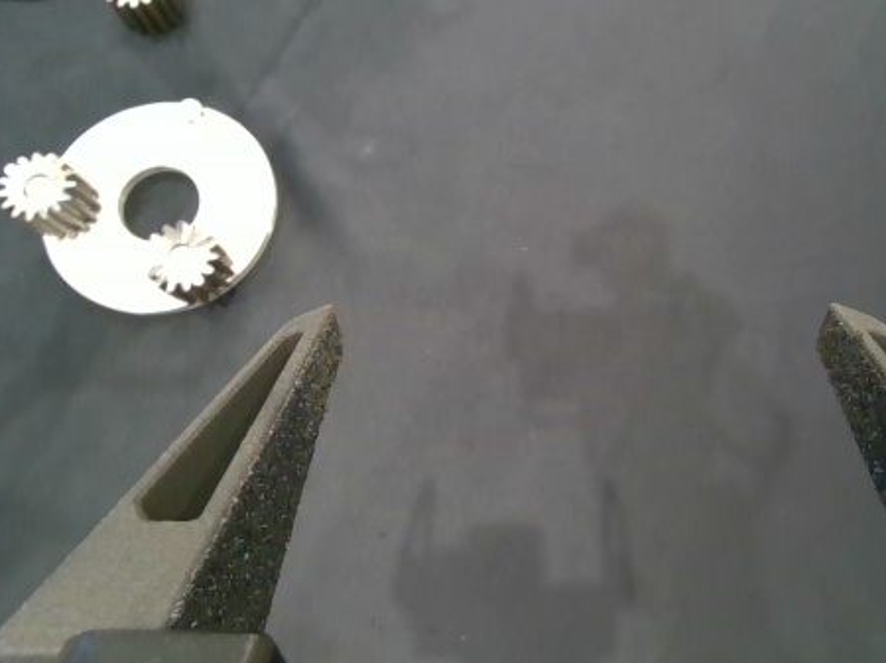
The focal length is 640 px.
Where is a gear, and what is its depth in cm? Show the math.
Location: (46, 195)
Edge pixels: (25, 221), (72, 170)
Span in pixels = sqrt((72 - 25)^2 + (221 - 170)^2) = 69 px
Real span: about 3.8 cm
Distance from the camera = focal length * real span / span in pixels = 640 * 3.8 / 69 = 35.2 cm
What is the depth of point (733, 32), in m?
0.44
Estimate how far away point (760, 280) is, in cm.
39.6
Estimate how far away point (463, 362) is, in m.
0.38
